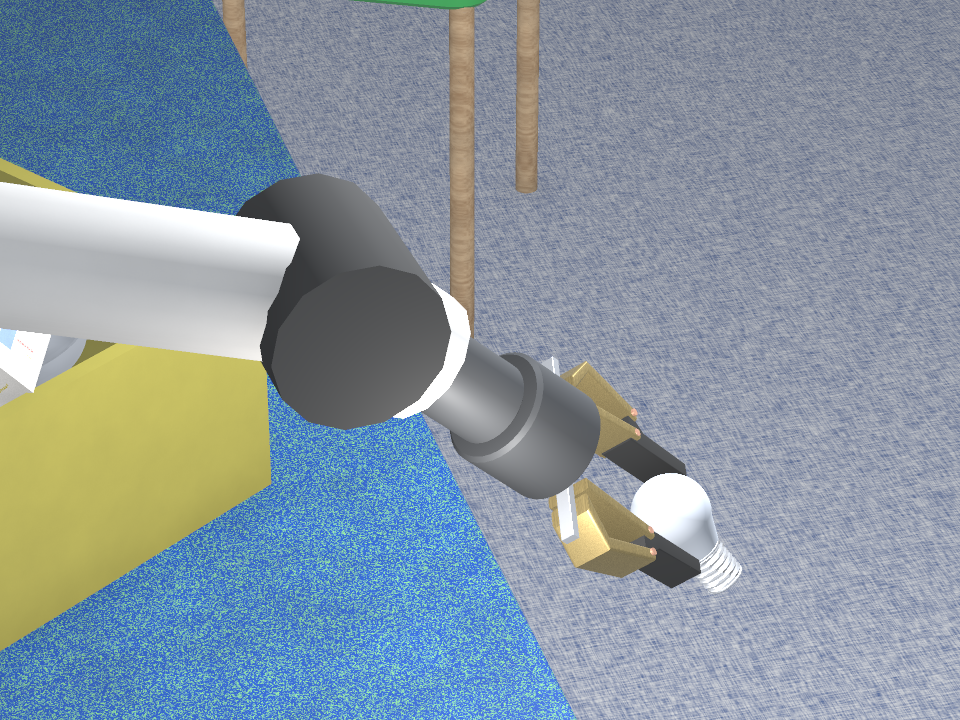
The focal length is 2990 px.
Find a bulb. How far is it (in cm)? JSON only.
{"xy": [687, 526], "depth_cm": 175.9}
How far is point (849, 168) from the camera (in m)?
3.870
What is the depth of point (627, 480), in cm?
325.7
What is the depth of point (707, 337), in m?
3.512
